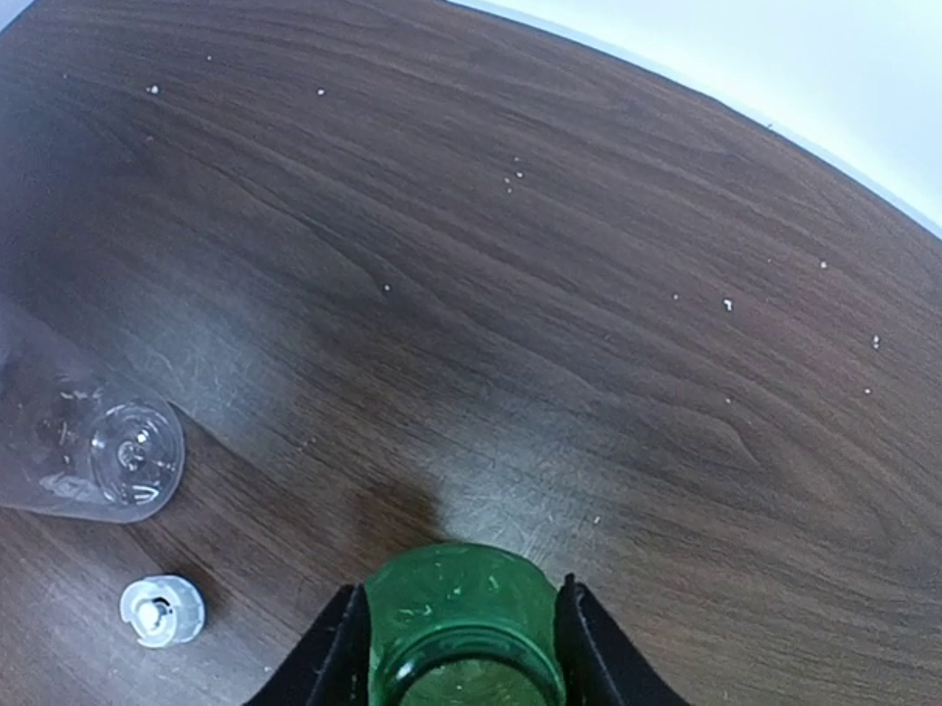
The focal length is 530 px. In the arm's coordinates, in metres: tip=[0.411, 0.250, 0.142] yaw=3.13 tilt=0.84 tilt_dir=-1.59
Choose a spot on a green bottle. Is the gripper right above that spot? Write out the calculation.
Green bottle: at (461, 612)
Going straight down, the gripper lands at: (460, 607)
Gap right in the picture: about 0.001 m
Gap up in the picture: about -0.001 m
Picture right, in the arm's axes = (cos(yaw), sin(yaw)) = (cos(3.13), sin(3.13)) = (-1.000, 0.012)
Picture up, in the arm's axes = (-sin(yaw), cos(yaw)) = (-0.012, -1.000)
Move = gap right * picture right + gap up * picture up = 0.001 * (-1.000, 0.012) + (-0.001) * (-0.012, -1.000) = (-0.001, 0.001) m
New position = tip + move = (0.411, 0.250) + (-0.001, 0.001) = (0.410, 0.251) m
Length of the move = sqrt((-0.001)^2 + 0.001^2) = 0.001 m
Lined up (within 0.02 m)? 0.001 < 0.02, so yes
